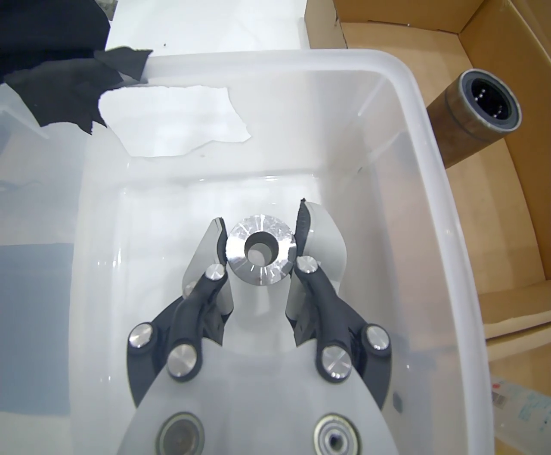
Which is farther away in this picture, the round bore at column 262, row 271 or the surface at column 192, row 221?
The surface at column 192, row 221

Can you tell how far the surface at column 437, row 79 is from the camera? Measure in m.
~0.208 metres

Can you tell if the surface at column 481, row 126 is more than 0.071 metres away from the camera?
Yes

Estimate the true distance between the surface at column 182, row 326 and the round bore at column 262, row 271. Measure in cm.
~4.5 centimetres

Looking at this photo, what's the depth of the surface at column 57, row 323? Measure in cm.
~14.1 centimetres

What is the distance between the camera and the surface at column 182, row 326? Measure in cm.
~6.6 centimetres

